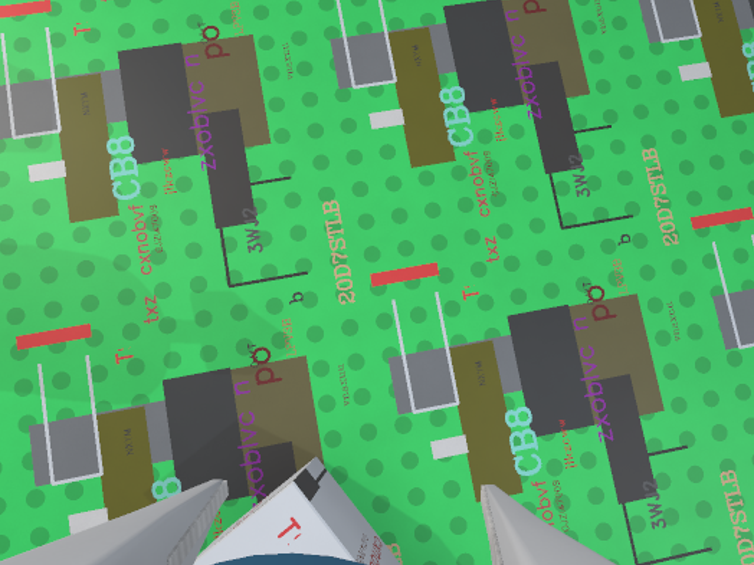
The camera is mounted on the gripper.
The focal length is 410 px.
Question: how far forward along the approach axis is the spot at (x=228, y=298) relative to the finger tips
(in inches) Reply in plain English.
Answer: The approach-axis offset between the TCP and the spot at (x=228, y=298) is 4.5 inches.

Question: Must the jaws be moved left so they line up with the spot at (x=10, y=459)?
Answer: yes

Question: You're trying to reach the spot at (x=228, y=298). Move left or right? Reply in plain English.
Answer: In the photo, the spot at (x=228, y=298) is found to the left of the gripper.

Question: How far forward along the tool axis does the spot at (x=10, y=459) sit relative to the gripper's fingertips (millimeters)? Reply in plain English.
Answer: The forward offset of the spot at (x=10, y=459) from the gripper's fingertips along the gripper's axis is 82 millimeters.

